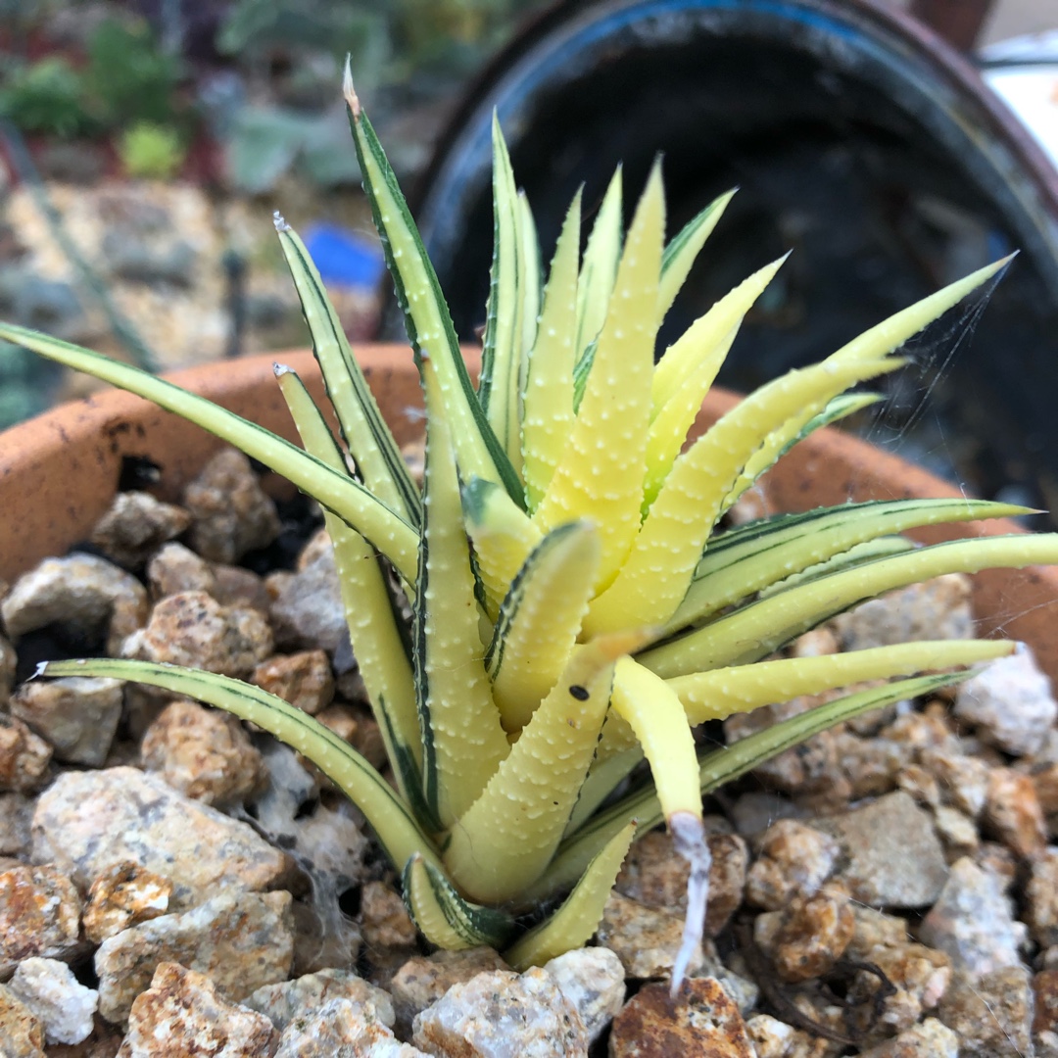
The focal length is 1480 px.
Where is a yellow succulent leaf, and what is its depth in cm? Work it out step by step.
Pixel: (616, 402)
Edge pixels: (600, 583), (657, 170)
Size in the image = sqrt((657 - 600)^2 + (583 - 170)^2) = 417 px
Physical size: about 3.2 cm
Depth = focal length * physical size / size in the image = 1480 * 3.2 / 417 = 11.4 cm
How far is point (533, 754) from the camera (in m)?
0.12
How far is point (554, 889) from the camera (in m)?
0.14
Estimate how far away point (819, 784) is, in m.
0.16
